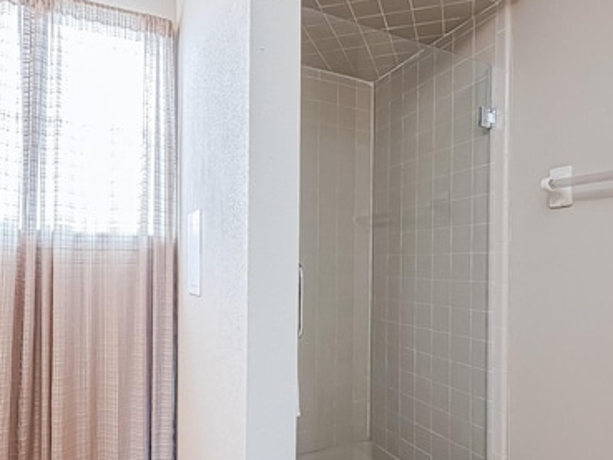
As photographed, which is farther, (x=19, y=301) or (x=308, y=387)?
(x=308, y=387)

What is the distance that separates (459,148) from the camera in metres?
1.81

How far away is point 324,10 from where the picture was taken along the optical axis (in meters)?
1.86

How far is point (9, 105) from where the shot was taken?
1.58 m

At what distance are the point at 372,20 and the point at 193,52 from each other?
864 mm

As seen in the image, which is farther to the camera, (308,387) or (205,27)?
(308,387)

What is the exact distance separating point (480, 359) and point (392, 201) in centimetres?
86

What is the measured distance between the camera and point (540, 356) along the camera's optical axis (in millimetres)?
1416

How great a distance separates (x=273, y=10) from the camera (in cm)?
96

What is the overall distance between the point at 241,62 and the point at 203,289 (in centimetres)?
68

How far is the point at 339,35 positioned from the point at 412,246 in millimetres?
988

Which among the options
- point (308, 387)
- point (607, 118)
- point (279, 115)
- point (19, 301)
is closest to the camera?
point (279, 115)

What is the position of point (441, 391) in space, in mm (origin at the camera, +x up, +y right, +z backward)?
(-738, 613, -1784)

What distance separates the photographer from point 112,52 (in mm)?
1760

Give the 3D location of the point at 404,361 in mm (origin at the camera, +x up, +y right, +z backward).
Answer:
(-666, 494, -1987)

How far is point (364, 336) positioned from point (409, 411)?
42cm

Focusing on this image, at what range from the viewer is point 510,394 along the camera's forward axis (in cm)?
152

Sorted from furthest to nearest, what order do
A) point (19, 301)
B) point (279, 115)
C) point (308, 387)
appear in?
point (308, 387) → point (19, 301) → point (279, 115)

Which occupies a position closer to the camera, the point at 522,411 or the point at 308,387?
the point at 522,411

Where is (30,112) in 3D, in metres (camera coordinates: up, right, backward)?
(0.44, -1.06, -1.62)

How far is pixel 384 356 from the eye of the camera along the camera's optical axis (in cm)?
207

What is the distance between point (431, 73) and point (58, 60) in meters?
1.57

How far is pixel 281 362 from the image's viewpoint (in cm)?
92
